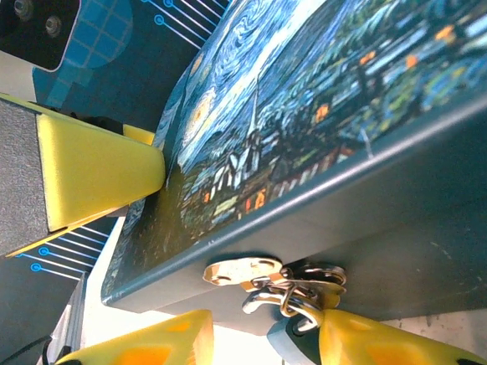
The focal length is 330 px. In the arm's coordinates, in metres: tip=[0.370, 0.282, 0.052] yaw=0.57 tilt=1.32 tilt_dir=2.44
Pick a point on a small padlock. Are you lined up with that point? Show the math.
Small padlock: pixel (294, 335)
Going straight down, the gripper lands at: (265, 326)
Gap right in the picture ≈ -0.004 m
Gap up in the picture ≈ 0.003 m
Picture right, in the arm's axes = (cos(yaw), sin(yaw)) = (cos(0.57), sin(0.57)) = (0.842, 0.540)
Picture up, in the arm's axes = (-sin(yaw), cos(yaw)) = (-0.540, 0.842)
Move = gap right × picture right + gap up × picture up = -0.004 × (0.842, 0.540) + 0.003 × (-0.540, 0.842) = (-0.005, 0.000) m
New position = tip + move = (0.370, 0.282) + (-0.005, 0.000) = (0.365, 0.282) m
Distance to move = √((-0.005)² + 0.000²) = 0.005 m
Lined up (within 0.02 m)? 0.005 < 0.02, so yes
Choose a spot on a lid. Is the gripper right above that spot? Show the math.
Lid: pixel (326, 159)
Going straight down, the gripper lands at: (265, 326)
Gap right in the picture ≈ 0.053 m
Gap up in the picture ≈ -0.001 m
Picture right, in the arm's axes = (cos(yaw), sin(yaw)) = (cos(0.57), sin(0.57)) = (0.842, 0.540)
Picture up, in the arm's axes = (-sin(yaw), cos(yaw)) = (-0.540, 0.842)
Move = gap right × picture right + gap up × picture up = 0.053 × (0.842, 0.540) + (-0.001) × (-0.540, 0.842) = (0.045, 0.028) m
New position = tip + move = (0.370, 0.282) + (0.045, 0.028) = (0.415, 0.310) m
Distance to move = √(0.045² + 0.028²) = 0.053 m
Lined up (within 0.02 m)? 0.053 ≥ 0.02, so no
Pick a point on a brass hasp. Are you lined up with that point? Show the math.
Brass hasp: pixel (243, 269)
Going straight down, the gripper lands at: (265, 326)
Gap right in the picture ≈ 0.022 m (measured parallel to the ground, though from here the point appears left of the landing spot)
Gap up in the picture ≈ -0.001 m
Picture right, in the arm's axes = (cos(yaw), sin(yaw)) = (cos(0.57), sin(0.57)) = (0.842, 0.540)
Picture up, in the arm's axes = (-sin(yaw), cos(yaw)) = (-0.540, 0.842)
Move = gap right × picture right + gap up × picture up = 0.022 × (0.842, 0.540) + (-0.001) × (-0.540, 0.842) = (0.019, 0.011) m
New position = tip + move = (0.370, 0.282) + (0.019, 0.011) = (0.389, 0.293) m
Distance to move = √(0.019² + 0.011²) = 0.022 m
Lined up (within 0.02 m)? 0.022 ≥ 0.02, so no
